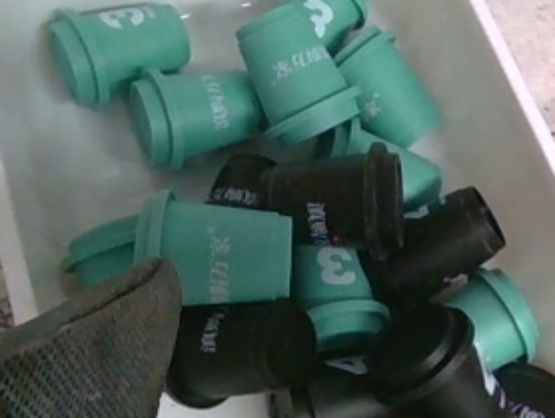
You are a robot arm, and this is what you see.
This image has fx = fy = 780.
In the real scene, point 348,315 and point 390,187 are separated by 4 centimeters, point to point.
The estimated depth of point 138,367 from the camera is 13 centimeters.
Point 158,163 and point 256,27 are 6 centimeters apart.
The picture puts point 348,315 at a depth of 24 centimeters.
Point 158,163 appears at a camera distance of 28 centimeters.
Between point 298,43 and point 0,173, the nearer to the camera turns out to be point 0,173.
